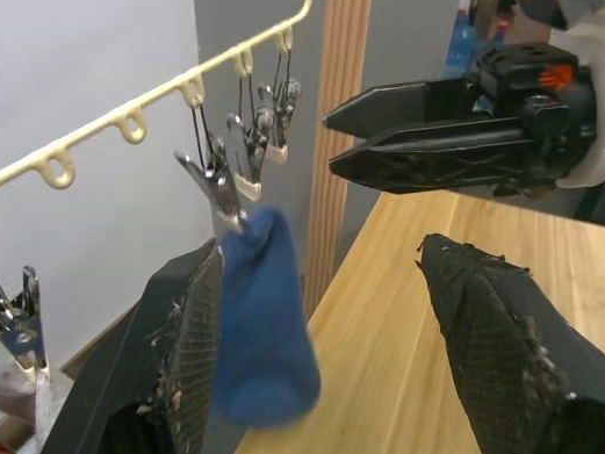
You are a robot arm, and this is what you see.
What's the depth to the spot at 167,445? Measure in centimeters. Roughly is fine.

Approximately 6 centimeters.

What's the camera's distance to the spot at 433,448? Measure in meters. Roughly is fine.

The spot at 433,448 sits about 0.32 meters away.

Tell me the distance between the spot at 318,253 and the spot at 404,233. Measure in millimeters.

Approximately 129 millimeters.

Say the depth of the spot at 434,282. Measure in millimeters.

Its depth is about 99 millimeters.

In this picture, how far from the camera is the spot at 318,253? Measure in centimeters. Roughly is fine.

62 centimeters, roughly.

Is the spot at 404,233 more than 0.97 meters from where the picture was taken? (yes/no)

no

